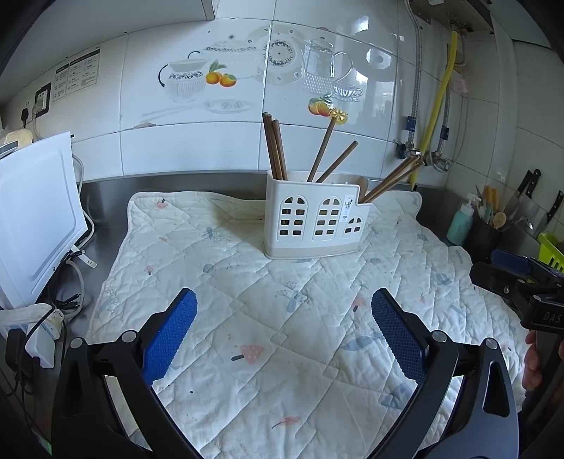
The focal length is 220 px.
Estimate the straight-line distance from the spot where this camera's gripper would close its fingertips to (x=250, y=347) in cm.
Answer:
14.4

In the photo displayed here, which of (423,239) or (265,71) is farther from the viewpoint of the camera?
(423,239)

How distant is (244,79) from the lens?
0.367 m

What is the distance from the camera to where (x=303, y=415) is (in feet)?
0.507

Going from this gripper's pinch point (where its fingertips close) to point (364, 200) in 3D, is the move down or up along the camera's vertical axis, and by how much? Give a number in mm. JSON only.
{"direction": "up", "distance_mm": 88}

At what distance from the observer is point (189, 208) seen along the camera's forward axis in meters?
0.438

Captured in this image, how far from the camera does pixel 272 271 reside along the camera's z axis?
0.349 meters

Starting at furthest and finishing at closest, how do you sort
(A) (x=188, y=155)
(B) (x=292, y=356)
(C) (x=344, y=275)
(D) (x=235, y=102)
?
(A) (x=188, y=155) → (D) (x=235, y=102) → (C) (x=344, y=275) → (B) (x=292, y=356)

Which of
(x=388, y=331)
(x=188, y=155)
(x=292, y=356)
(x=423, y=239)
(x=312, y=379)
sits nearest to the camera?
(x=388, y=331)

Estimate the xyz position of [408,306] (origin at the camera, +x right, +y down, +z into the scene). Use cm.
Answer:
(20.0, 12.5, 29.3)

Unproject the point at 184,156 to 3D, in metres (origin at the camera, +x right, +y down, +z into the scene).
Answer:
(-0.216, -0.156, 0.422)

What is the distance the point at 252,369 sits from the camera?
0.649ft

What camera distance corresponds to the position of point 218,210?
0.458m

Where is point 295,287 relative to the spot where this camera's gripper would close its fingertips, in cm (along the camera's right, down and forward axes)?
(1.8, 5.4, 19.3)

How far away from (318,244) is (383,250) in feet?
0.543

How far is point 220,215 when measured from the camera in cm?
46.4

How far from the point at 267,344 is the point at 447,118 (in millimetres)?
716

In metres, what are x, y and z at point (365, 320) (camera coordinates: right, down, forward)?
(0.113, 0.128, 0.270)

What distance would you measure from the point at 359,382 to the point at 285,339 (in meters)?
0.105

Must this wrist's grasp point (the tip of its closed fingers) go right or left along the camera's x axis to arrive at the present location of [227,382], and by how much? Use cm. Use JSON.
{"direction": "left", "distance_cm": 5.9}

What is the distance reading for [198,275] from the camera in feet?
1.045

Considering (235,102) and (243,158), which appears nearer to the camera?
(235,102)

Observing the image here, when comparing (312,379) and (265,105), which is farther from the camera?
(265,105)

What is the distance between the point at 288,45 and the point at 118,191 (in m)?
0.508

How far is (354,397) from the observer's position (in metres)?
0.171

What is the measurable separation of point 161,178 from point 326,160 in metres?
0.382

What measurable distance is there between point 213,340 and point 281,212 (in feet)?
0.699
